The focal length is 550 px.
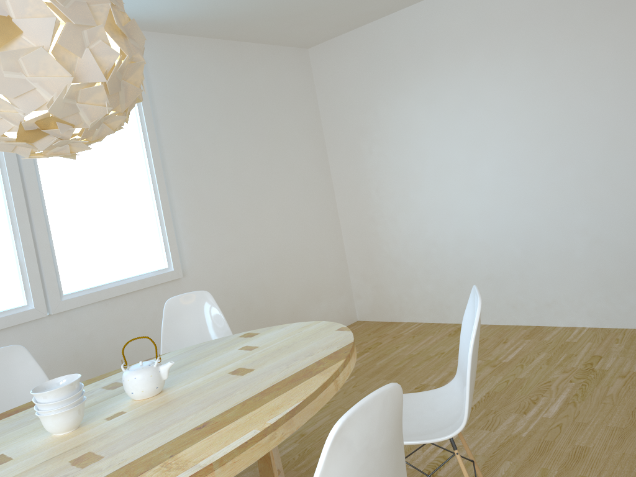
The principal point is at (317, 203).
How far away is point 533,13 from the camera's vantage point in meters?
3.94

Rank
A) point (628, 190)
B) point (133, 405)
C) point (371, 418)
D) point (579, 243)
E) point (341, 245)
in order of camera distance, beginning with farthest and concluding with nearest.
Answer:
point (341, 245) → point (579, 243) → point (628, 190) → point (133, 405) → point (371, 418)

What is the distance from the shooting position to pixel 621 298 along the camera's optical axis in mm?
3828

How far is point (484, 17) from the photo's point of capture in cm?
417

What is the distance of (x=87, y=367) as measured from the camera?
11.2 feet

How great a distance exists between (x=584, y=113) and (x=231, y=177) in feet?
8.72

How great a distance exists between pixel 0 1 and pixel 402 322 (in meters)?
4.29

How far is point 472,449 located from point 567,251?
197cm

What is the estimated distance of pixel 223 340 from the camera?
2584 millimetres

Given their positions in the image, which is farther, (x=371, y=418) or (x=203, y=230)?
(x=203, y=230)

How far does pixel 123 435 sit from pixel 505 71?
3605mm

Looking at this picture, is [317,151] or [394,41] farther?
[317,151]

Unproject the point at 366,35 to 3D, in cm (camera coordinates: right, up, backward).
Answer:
(43, 150, -488)

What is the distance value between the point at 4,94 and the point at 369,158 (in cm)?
384

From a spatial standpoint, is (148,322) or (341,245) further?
(341,245)

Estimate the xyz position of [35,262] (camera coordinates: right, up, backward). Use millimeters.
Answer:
(-1650, -342, -3205)

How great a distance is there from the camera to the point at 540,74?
3.97m

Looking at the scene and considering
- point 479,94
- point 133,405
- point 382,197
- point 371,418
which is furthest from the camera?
point 382,197

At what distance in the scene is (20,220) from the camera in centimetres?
317

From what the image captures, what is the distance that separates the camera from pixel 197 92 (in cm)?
429

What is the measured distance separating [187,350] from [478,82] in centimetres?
302

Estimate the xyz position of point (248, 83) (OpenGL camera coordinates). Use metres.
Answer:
(-0.60, 1.03, -4.70)

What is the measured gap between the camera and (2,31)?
1.40 meters
